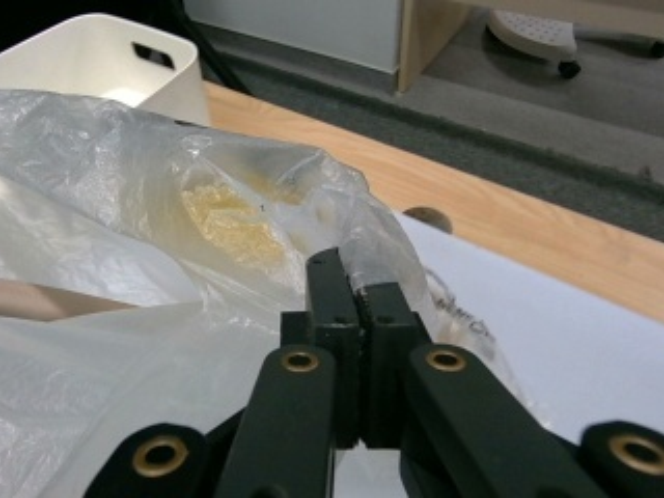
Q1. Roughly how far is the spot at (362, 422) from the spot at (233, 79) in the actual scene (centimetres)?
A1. 159

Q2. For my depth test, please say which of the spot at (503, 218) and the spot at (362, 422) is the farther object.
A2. spot at (503, 218)

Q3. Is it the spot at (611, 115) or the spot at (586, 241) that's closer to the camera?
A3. spot at (586, 241)

